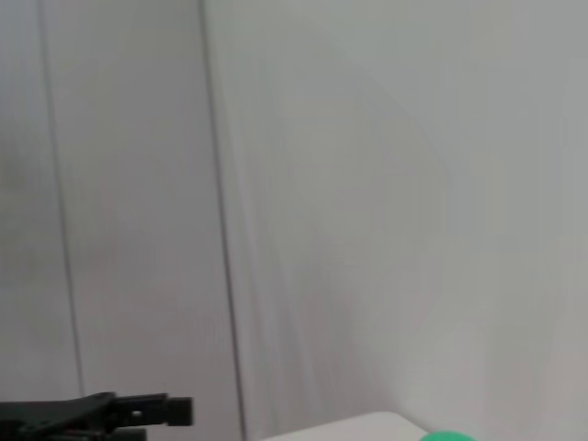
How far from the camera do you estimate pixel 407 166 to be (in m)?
0.620

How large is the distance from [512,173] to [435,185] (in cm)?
9.8

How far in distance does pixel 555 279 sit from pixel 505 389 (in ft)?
0.409

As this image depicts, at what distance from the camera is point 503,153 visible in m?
0.504

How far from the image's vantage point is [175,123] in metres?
0.988

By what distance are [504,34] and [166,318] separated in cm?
71.7

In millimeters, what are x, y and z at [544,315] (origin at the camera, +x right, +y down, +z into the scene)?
(209, 81, 482)

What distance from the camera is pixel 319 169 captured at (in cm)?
77.7

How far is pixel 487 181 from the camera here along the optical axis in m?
0.524

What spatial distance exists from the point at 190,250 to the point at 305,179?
295mm

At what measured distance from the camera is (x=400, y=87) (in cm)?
62.0

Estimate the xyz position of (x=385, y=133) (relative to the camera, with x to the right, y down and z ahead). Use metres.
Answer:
(0.099, -0.103, 0.648)

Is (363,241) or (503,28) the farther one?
(363,241)

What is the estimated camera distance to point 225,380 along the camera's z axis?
1017mm

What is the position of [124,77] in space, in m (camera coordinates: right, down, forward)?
(-0.299, -0.245, 0.953)

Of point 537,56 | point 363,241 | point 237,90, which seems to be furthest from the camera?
point 237,90

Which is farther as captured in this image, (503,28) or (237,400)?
(237,400)

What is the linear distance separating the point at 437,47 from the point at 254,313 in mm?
589

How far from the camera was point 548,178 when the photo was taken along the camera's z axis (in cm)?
46.6

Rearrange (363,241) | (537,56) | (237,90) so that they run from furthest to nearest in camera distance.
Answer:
(237,90), (363,241), (537,56)

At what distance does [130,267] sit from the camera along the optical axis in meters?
0.950

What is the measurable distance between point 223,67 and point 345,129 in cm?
39.9
